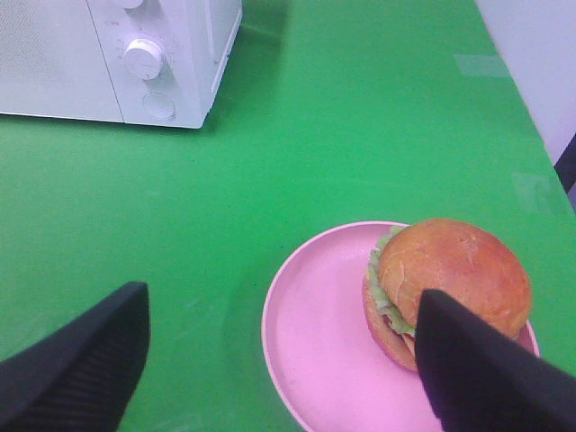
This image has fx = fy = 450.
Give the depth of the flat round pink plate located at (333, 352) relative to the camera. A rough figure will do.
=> Around 14 in.
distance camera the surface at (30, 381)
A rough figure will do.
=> Around 3 in.
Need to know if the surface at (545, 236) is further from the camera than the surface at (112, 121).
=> No.
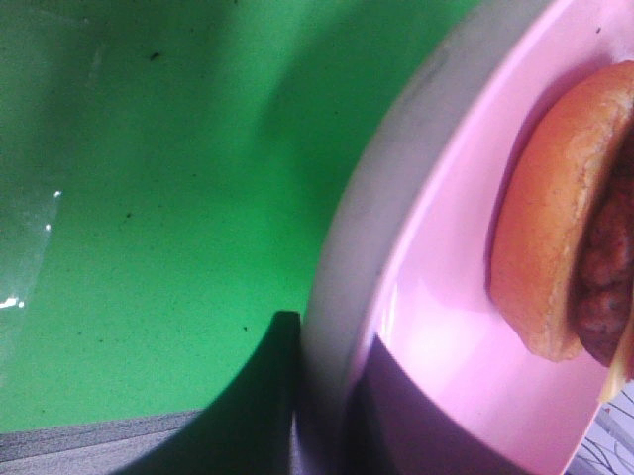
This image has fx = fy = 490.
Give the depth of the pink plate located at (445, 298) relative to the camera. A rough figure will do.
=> Around 6 in.
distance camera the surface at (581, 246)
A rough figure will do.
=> Around 5 in.
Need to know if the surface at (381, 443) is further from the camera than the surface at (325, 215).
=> No.
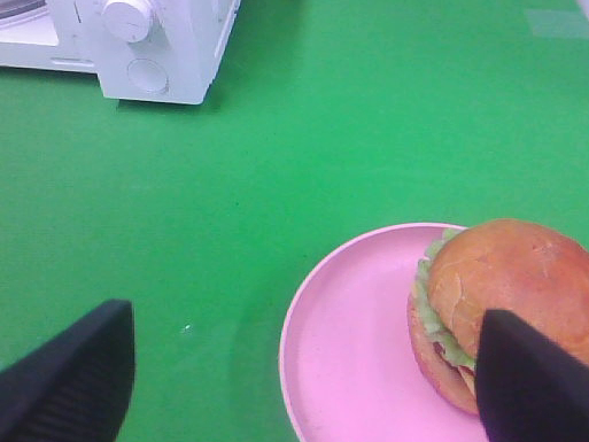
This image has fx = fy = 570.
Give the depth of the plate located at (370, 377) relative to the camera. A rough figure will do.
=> Around 15 in.
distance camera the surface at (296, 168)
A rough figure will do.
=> Around 19 in.
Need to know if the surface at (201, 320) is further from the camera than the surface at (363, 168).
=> No.
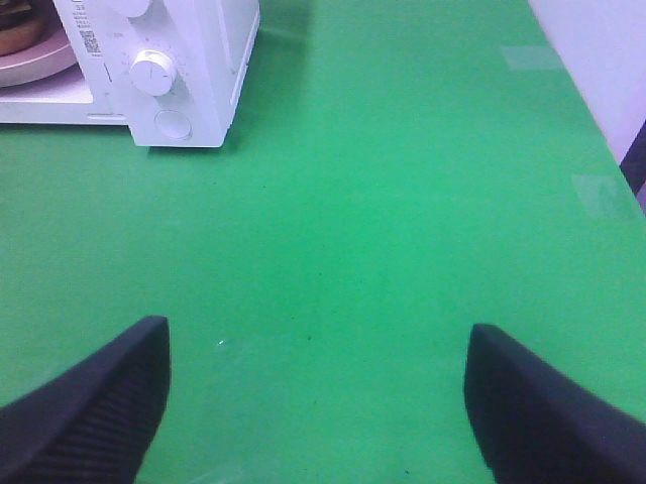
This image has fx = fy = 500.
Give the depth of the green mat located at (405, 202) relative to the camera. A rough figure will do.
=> Around 19 in.
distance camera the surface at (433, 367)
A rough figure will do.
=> Around 15 in.
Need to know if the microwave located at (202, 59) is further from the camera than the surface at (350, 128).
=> No.
